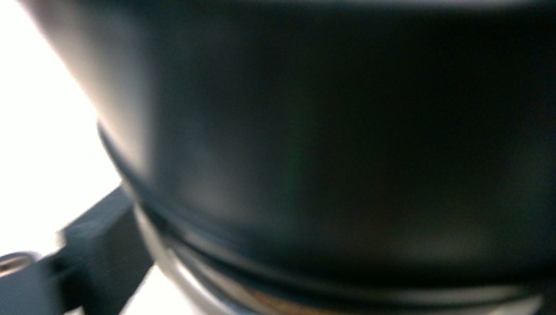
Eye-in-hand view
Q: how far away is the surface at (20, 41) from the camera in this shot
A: 30.0 cm
